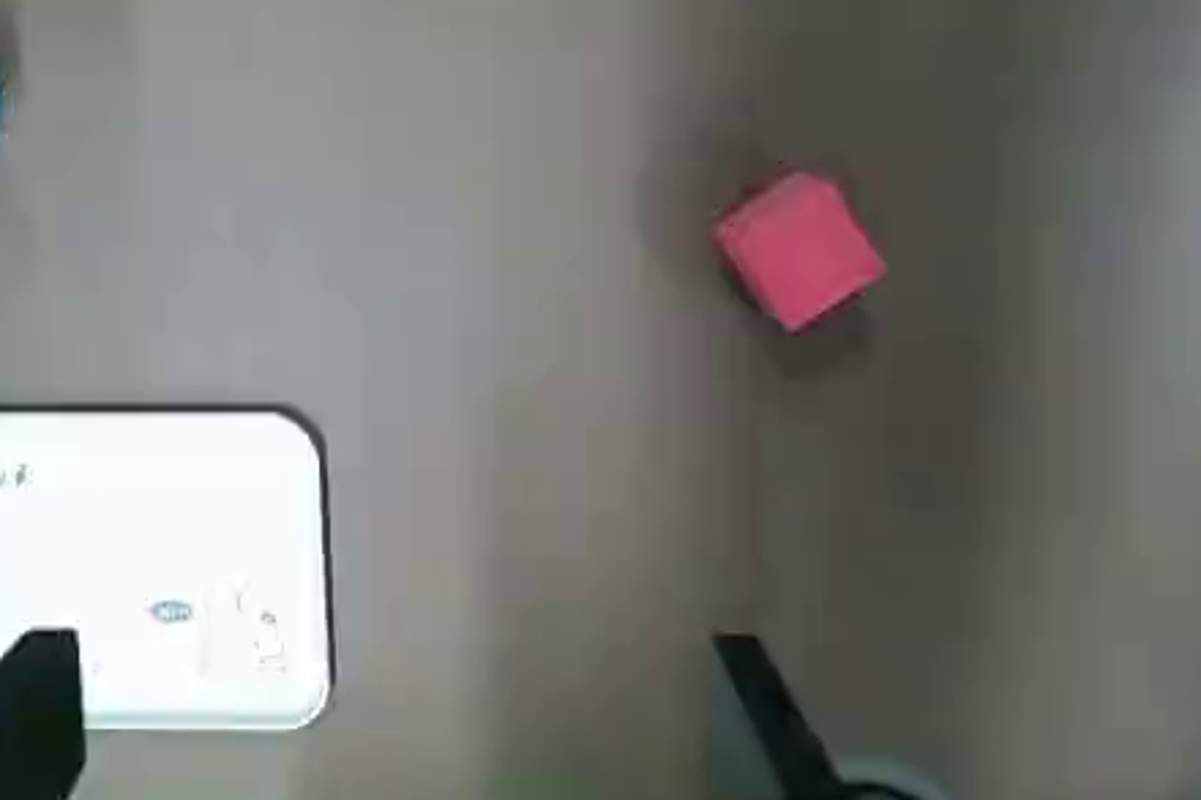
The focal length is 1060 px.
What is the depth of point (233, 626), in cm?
69.2
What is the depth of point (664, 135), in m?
0.616
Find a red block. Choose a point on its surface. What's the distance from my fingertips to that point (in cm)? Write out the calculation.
Where the fingertips would meet: pixel (399, 651), depth ≈ 15.6 cm
Red block: pixel (798, 249), depth ≈ 56.0 cm
Forward = object depth - fingertip depth = 56.0 - 15.6 = 40.4 cm
Right of the fingertips ≈ 19.0 cm
Down from the fingertips ≈ -8.1 cm
Straight-line distance = √(forward² + right² + down²) = √(40.4² + 19.0² + (-8.1)²) = 45.4 cm
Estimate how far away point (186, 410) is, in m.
0.661
